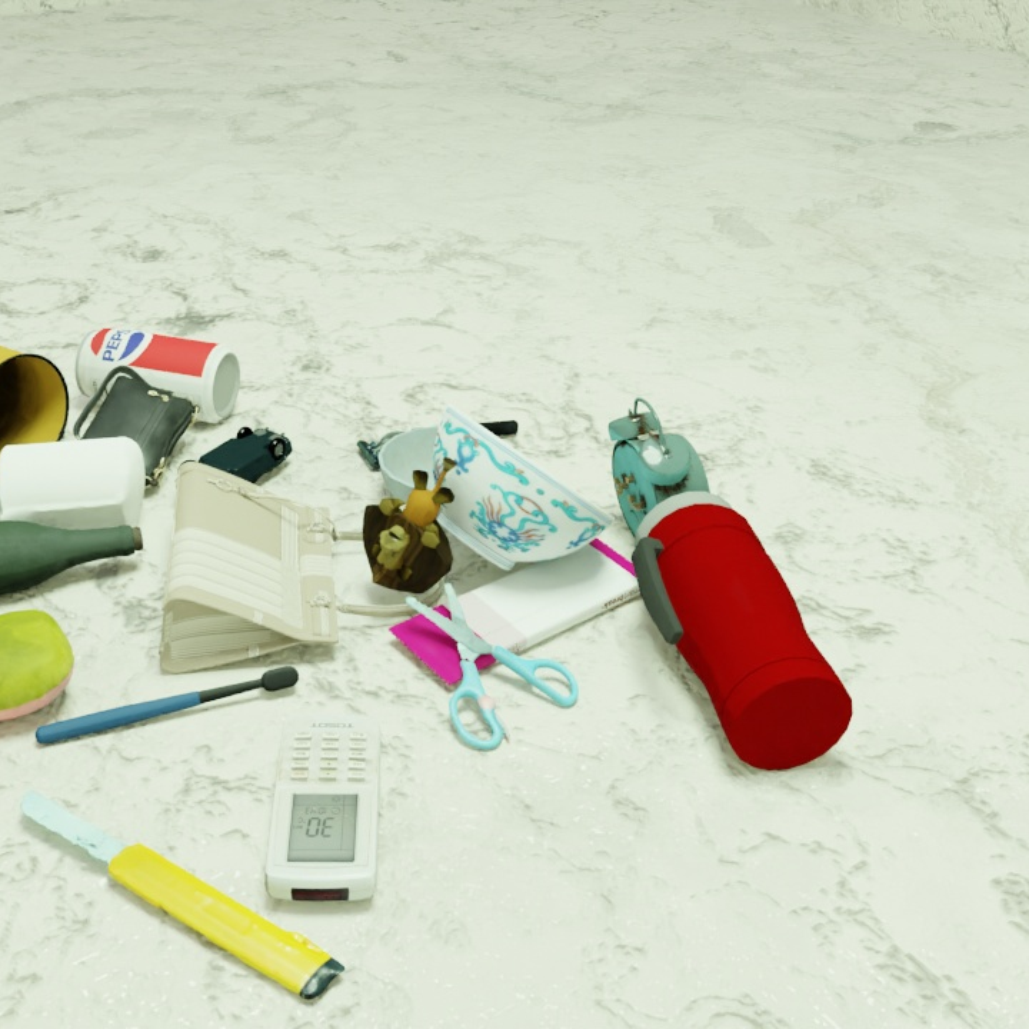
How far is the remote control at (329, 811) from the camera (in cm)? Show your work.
Edge pixels: (327, 721), (320, 902)
True span across the view ~ 10.4 cm
Apparent span = sqrt((327 - 320)**2 + (902 - 721)**2) = 181 px
Focal length ~ 1310 px
Distance = focal length * true span / apparent span = 1310 * 10.4 / 181 = 75.3 cm
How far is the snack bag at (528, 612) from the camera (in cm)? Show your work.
Edge pixels: (413, 656), (630, 561)
True span across the view ~ 16.7 cm
Apparent span = sqrt((630 - 413)**2 + (656 - 561)**2) = 237 px
Distance = focal length * true span / apparent span = 1310 * 16.7 / 237 = 92.3 cm
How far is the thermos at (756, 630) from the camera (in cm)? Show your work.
Edge pixels: (660, 503), (816, 759)
True span across the view ~ 19.5 cm
Apparent span = sqrt((816 - 660)**2 + (759 - 503)**2) = 300 px
Distance = focal length * true span / apparent span = 1310 * 19.5 / 300 = 85.2 cm
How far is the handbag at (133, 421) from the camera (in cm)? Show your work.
Edge pixels: (93, 395), (175, 449)
True span across the view ~ 8.1 cm
Apparent span = sqrt((175 - 93)**2 + (449 - 395)**2) = 98 px
Distance = focal length * true span / apparent span = 1310 * 8.1 / 98 = 108.3 cm
